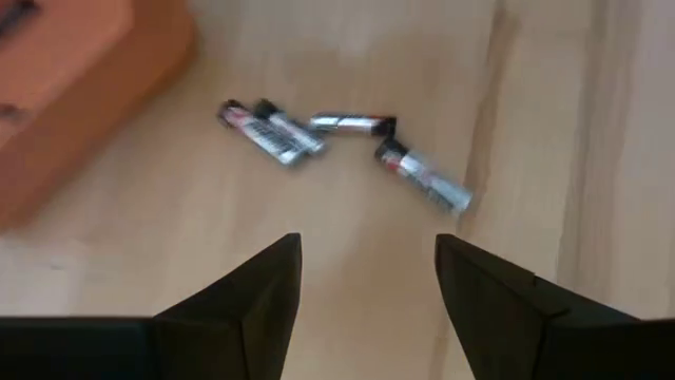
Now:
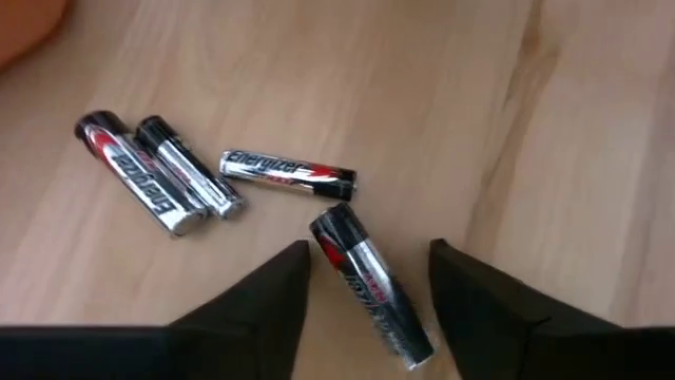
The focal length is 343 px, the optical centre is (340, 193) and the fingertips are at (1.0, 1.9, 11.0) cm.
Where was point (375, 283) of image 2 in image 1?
[423, 174]
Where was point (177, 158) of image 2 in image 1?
[283, 121]
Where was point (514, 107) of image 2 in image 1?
[491, 68]
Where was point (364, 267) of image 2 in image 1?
[413, 167]
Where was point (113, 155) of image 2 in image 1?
[246, 123]
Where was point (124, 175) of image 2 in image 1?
[255, 134]
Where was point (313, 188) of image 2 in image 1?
[371, 130]
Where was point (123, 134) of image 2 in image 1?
[248, 111]
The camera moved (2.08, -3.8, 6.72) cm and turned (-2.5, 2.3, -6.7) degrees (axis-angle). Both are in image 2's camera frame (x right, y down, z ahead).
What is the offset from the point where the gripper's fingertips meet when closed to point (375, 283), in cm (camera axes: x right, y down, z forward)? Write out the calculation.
Match in image 1: (423, 174)
Lens distortion: small
With the camera's turn undone = (423, 174) rotated by (2.5, -2.3, 6.7) degrees = (411, 168)
Parallax in y = 168 - 283 = -115 px
Pixels from centre = 168 - 193 = -25 px
Depth = (focal length · move down - pixels from centre · move ahead) / parallax = (343 · (-3.8) - (-25) · 6.72) / (-115) = (-1303.4 - (-168)) / (-115) = -1135.4 / (-115) = 9.9 cm
Right of the camera = (x - centre x) · depth / focal length = (375 - 340) · 9.9 / 343 = 1.0 cm
Down from the camera = (y - centre y) · depth / focal length = (283 - 193) · 9.9 / 343 = 2.6 cm
Offset = (right, down, depth) - fingertips = (1.0, 2.6, 9.9) - (1.0, 1.9, 11.0) = (0.0, 0.7, -1.1) cm
Between the fingers? yes
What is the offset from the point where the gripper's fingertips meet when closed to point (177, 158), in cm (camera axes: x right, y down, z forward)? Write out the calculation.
Match in image 1: (283, 121)
Lens distortion: small
With the camera's turn undone = (283, 121) rotated by (2.5, -2.3, 6.7) degrees = (278, 98)
Parallax in x = 278 - 177 = 101 px
Pixels from centre = 278 - 340 = -62 px
Depth = (focal length · move right - pixels from centre · move ahead) / parallax = (343 · 2.08 - (-62) · 6.72) / 101 = (713.44 - (-416.64)) / 101 = 1130.08 / 101 = 11.2 cm
Right of the camera = (x - centre x) · depth / focal length = (177 - 340) · 11.2 / 343 = -5.3 cm
Down from the camera = (y - centre y) · depth / focal length = (158 - 193) · 11.2 / 343 = -1.1 cm
Offset = (right, down, depth) - fingertips = (-5.3, -1.1, 11.2) - (1.0, 1.9, 11.0) = (-6.3, -3.0, 0.2) cm
Between the fingers? no
